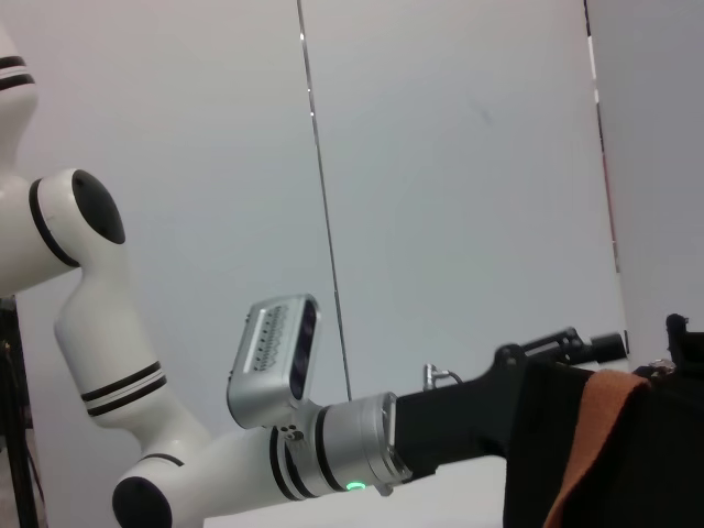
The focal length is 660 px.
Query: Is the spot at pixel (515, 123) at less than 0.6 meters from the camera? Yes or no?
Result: No
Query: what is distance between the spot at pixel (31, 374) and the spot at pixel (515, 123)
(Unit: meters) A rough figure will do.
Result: Estimated: 0.70 meters.
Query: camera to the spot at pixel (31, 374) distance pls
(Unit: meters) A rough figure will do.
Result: Around 0.83 meters.
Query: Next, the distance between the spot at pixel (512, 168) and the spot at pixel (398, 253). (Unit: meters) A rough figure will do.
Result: ~0.20 meters
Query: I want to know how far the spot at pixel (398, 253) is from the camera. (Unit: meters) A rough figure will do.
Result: About 0.89 meters from the camera.
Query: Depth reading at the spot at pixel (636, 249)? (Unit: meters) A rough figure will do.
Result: The spot at pixel (636, 249) sits about 0.91 meters away.
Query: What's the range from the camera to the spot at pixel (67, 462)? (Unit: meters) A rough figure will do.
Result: Somewhere near 0.83 meters.
